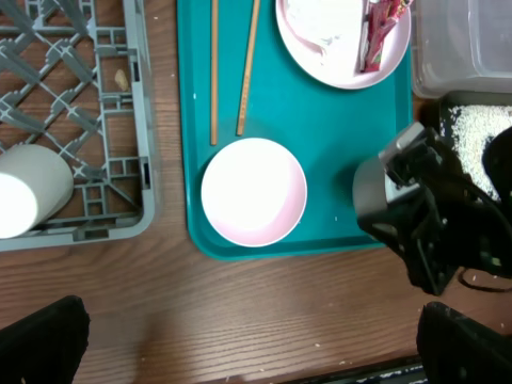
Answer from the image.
What is the lateral distance, with direction, from the gripper tips to the white cup at (19, 190)?
1. left: 7.3 in 2. right: 7.3 in
1.
gripper has to go left to reach the teal tray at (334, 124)?
1. No 2. Yes
1.
my fingertips and the pink bowl at (254, 188): how far apart?
1. 6.8 in 2. 12.6 in 3. 3.7 in 4. 2.0 in
2.
Is the teal tray beyond where the jaws end up after a 8.9 in advance along their pointing direction?
1. Yes 2. No
1.
Still short of the white cup at (19, 190) after the jaws advance 3 in straight ahead?
1. No 2. Yes
2.
